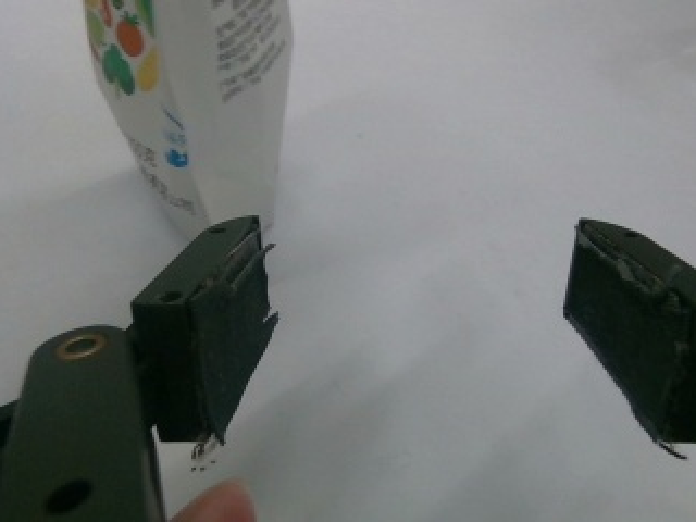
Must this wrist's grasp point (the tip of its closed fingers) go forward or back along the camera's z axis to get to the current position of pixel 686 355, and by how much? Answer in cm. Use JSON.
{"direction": "back", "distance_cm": 3.9}

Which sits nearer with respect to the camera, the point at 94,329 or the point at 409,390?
the point at 94,329

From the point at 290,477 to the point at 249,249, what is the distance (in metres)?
0.061

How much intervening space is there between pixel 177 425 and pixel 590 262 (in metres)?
0.082

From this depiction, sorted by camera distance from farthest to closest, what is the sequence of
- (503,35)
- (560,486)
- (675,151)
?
(503,35), (675,151), (560,486)

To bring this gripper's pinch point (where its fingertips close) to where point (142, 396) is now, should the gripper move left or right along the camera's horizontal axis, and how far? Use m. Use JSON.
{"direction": "left", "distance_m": 0.042}

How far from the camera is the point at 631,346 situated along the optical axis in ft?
0.264

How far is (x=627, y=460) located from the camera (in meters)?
0.125

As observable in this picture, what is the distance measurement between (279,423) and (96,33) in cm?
12.2

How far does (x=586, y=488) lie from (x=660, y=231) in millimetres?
121

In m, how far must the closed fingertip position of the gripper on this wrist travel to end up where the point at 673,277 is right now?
0.053

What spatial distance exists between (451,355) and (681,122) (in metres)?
0.214

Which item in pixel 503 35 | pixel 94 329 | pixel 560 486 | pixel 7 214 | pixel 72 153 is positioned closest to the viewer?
pixel 94 329

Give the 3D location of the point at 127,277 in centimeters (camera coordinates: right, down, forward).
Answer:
(-6.9, 0.5, 15.5)

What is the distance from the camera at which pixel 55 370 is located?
0.068 m

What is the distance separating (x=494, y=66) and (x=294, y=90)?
0.397ft

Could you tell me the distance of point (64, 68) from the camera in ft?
0.754

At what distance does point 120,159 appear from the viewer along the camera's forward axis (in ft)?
0.626

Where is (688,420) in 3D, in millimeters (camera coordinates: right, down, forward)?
(55, 26, 71)

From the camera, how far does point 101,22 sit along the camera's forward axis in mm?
138

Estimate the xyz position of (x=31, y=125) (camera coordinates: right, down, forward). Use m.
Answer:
(-0.127, -0.055, 0.201)

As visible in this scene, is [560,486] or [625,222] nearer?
[560,486]

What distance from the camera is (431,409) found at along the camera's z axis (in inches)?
5.18

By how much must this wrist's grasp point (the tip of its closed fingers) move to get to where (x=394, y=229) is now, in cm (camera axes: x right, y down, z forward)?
(0.4, -0.7, 7.0)

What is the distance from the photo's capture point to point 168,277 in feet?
0.262

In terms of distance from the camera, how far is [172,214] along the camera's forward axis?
0.516ft

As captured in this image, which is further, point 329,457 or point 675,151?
point 675,151
